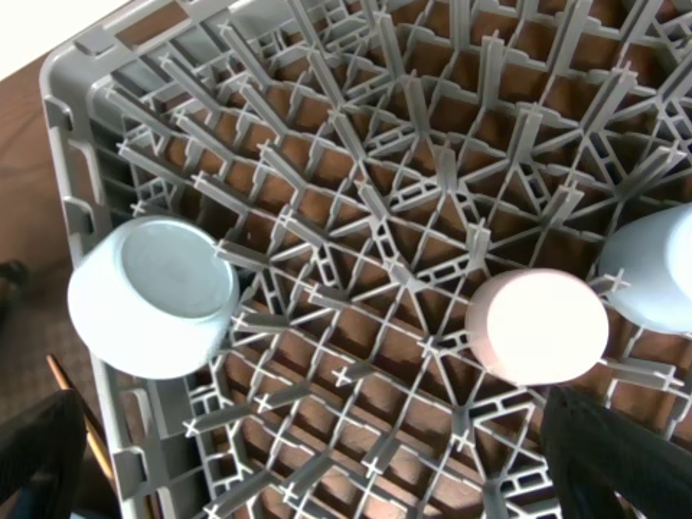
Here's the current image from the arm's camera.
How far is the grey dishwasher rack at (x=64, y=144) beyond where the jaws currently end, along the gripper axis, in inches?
11.8 in

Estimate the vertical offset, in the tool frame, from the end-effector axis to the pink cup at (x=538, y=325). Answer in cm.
Down by 5.9 cm

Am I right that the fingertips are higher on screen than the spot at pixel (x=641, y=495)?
Yes

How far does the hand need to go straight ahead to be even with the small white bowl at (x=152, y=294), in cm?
18.0 cm

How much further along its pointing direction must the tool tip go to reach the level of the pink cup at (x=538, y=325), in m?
0.131 m

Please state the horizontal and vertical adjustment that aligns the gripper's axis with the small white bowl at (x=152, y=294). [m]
Left by 0.103 m, then down by 0.070 m

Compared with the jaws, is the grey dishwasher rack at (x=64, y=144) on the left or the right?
Left

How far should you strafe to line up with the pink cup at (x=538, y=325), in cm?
Right by 11.2 cm

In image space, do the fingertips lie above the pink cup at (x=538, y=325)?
No

